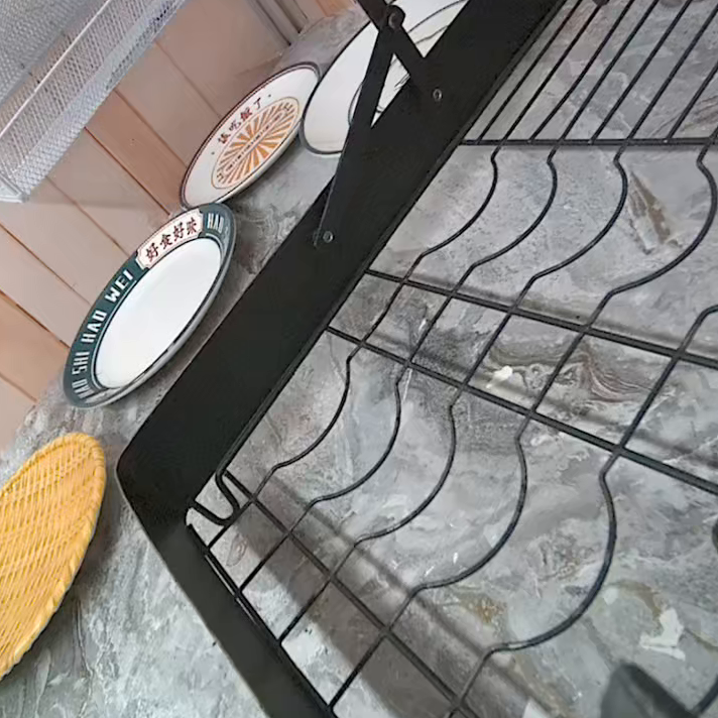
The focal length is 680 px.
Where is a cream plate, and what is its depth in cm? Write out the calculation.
Position in the image: (249, 140)
Opposite edges: (186, 203), (318, 71)
Size in pixels = sqrt((318 - 186)^2 + (203 - 71)^2) = 187 px
Real size: about 17.7 cm
Depth = focal length * real size / size in pixels = 680 * 17.7 / 187 = 64.4 cm
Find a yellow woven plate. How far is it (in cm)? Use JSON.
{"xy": [14, 569], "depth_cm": 47.6}
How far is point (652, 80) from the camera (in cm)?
34.1
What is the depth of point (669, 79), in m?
0.323
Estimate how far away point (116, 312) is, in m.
0.628
